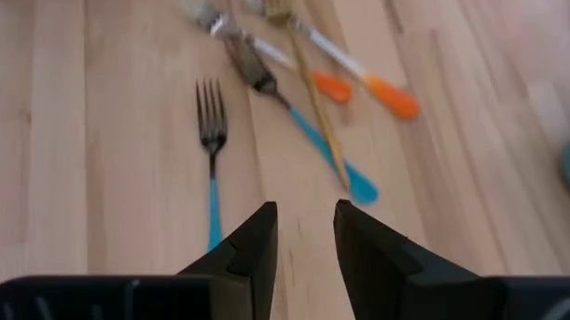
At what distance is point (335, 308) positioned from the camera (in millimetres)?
213

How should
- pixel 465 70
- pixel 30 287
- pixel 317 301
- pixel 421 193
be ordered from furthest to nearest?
pixel 465 70
pixel 421 193
pixel 317 301
pixel 30 287

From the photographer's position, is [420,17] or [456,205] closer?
[456,205]

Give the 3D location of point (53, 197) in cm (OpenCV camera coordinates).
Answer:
(-18.2, 2.9, 23.3)

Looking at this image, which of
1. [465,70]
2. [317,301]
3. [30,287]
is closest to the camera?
[30,287]

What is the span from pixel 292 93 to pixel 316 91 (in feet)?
0.067

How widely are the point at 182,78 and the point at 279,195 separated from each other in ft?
0.432

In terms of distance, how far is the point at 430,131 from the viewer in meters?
0.248

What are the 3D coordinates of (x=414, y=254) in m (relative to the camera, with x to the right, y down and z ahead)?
(0.029, 0.021, 0.068)

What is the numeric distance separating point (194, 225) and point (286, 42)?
0.573 ft

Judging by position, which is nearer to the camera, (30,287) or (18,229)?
(30,287)

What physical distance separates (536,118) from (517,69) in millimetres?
46

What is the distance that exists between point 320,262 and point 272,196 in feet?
0.197

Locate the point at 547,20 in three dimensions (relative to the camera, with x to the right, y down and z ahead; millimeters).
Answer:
(237, -125, 275)

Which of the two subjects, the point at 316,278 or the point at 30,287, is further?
the point at 316,278

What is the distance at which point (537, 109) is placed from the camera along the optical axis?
0.828 feet

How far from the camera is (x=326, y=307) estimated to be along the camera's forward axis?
0.213 metres

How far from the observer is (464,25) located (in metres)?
0.274

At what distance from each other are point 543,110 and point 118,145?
352 mm

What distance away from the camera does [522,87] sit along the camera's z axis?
0.258 m

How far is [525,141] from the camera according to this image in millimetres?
245

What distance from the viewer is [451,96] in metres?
0.256

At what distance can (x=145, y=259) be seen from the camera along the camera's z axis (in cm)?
22.1
